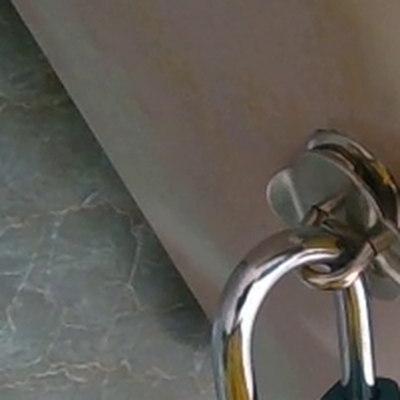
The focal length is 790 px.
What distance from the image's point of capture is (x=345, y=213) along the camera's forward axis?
8.1 centimetres

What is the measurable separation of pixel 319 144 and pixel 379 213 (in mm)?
10

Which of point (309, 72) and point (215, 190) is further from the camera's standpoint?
point (215, 190)

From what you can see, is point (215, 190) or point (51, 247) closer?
point (215, 190)

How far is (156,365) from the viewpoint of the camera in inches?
7.33

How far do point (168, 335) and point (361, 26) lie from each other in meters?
0.130

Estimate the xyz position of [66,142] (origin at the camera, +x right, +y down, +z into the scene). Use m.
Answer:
(-0.023, -0.010, 0.145)

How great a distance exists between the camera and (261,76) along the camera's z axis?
82 mm

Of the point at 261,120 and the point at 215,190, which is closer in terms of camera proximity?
the point at 261,120

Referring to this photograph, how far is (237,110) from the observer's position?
0.090 metres

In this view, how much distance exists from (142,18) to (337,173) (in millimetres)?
29

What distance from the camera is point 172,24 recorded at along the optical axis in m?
0.087

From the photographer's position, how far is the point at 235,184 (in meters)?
0.106

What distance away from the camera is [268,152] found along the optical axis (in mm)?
93

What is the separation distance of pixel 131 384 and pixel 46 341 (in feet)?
0.101

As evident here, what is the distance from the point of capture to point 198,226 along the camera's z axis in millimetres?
131

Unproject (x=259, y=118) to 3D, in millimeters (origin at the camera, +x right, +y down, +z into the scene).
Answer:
(7, -9, 89)
